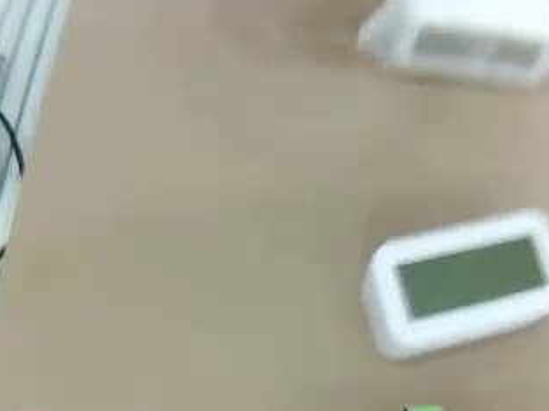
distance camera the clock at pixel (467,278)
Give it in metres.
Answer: 0.411 metres, roughly.
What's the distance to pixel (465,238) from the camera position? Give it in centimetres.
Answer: About 42.2 centimetres.
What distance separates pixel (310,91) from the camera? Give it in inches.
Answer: 20.4 inches or so.
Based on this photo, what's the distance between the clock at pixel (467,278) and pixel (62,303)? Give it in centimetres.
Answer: Roughly 28.4 centimetres in a straight line.
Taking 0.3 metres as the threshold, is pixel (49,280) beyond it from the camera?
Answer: Yes
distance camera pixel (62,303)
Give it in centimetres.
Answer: 43.5 centimetres or so.
